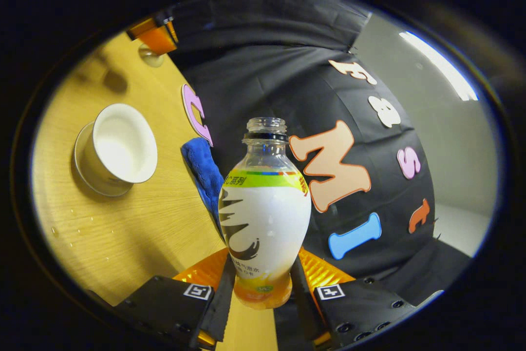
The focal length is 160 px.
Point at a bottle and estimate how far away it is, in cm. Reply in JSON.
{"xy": [264, 200], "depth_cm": 7.5}
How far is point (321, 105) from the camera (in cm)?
66.7
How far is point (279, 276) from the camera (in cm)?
9.0
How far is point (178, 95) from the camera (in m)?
0.492
